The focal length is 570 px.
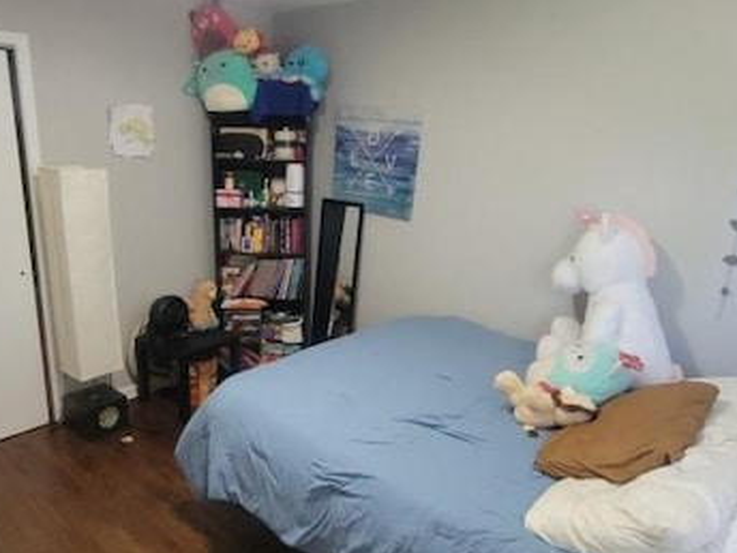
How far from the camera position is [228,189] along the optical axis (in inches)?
130

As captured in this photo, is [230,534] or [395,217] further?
[395,217]

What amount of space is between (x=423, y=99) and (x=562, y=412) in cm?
174

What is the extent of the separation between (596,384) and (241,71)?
93.4 inches

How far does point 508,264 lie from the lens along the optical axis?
108 inches

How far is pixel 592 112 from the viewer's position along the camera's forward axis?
2.39 metres

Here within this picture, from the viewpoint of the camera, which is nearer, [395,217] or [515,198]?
[515,198]

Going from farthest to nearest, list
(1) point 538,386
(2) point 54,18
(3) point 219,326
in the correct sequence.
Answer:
(3) point 219,326 → (2) point 54,18 → (1) point 538,386

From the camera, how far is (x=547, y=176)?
2.56m

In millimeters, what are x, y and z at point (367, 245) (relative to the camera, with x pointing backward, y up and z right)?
(-3308, 181, -12)

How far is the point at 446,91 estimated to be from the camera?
2.82 metres

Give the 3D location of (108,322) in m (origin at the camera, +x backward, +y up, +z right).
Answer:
(-2.87, -0.24, -1.35)

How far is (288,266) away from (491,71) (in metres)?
1.61

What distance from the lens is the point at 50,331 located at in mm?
2865

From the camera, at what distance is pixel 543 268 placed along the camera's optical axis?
262 centimetres

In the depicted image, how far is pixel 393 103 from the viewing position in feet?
9.96

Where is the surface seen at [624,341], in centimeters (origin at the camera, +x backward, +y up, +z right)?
(-207, -24, 92)

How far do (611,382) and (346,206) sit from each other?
186 centimetres

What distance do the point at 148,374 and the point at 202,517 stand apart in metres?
1.22

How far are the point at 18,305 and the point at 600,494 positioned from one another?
8.84ft

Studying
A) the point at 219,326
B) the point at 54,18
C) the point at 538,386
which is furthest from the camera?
the point at 219,326

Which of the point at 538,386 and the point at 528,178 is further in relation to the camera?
the point at 528,178

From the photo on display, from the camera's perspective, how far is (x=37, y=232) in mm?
2737
